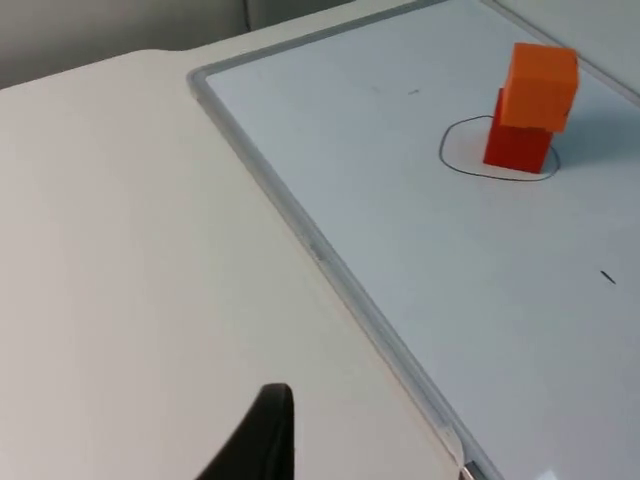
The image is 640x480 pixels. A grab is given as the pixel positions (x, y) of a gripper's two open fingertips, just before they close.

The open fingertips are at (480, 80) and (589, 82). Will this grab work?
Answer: Yes

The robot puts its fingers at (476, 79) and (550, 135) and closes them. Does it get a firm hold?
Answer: No

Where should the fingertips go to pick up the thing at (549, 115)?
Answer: [[490, 88], [582, 99]]

